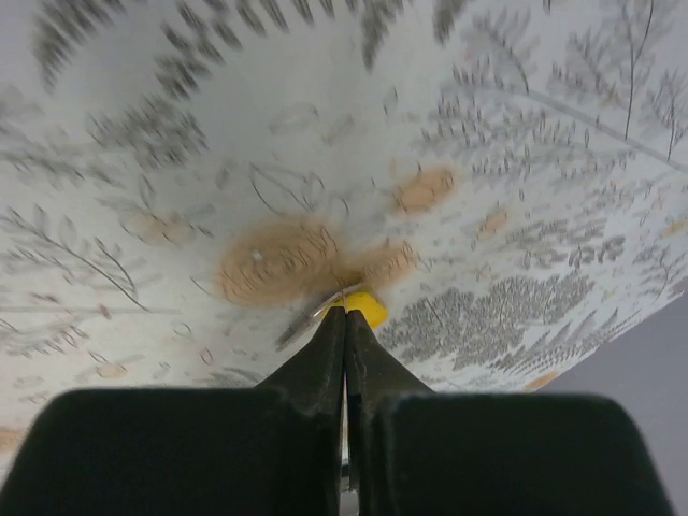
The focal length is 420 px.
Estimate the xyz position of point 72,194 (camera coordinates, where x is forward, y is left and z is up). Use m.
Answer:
(0.098, 0.065, 0.016)

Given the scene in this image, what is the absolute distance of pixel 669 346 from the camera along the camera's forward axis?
39.6 cm

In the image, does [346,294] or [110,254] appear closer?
[110,254]

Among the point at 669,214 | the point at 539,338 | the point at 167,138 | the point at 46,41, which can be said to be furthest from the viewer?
the point at 539,338

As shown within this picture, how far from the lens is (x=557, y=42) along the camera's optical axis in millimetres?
113

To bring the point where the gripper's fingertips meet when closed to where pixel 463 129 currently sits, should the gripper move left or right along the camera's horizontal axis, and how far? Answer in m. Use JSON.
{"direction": "right", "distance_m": 0.035}

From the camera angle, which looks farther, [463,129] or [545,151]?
[545,151]

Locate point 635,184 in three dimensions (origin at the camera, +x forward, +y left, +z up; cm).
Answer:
(18.5, -12.8, 3.5)

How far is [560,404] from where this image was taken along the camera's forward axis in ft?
0.108

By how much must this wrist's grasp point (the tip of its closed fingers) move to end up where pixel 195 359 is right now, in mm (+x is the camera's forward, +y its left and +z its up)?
(22, 62, -21)

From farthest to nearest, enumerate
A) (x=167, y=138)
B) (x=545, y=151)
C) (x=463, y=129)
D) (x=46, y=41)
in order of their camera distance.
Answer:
(x=545, y=151) → (x=463, y=129) → (x=167, y=138) → (x=46, y=41)

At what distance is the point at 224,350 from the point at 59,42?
12.5cm

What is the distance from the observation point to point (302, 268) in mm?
150

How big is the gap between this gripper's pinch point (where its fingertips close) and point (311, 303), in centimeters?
2.4

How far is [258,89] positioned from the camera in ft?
0.311

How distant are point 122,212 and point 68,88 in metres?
0.033

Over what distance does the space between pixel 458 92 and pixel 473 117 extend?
0.037 ft

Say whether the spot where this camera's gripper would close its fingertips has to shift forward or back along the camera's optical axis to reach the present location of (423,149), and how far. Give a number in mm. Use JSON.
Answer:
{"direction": "back", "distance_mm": 23}

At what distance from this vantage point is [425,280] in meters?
0.186

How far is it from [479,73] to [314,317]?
0.363ft

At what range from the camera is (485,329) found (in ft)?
0.843

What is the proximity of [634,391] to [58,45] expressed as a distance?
0.509 metres

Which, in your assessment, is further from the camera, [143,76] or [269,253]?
[269,253]

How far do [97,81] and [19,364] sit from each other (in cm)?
10.7

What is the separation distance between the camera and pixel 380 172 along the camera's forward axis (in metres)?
0.127

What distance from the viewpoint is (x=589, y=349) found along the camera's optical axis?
0.386 metres

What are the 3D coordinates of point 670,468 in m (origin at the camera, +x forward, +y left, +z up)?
(0.397, -0.308, -0.196)
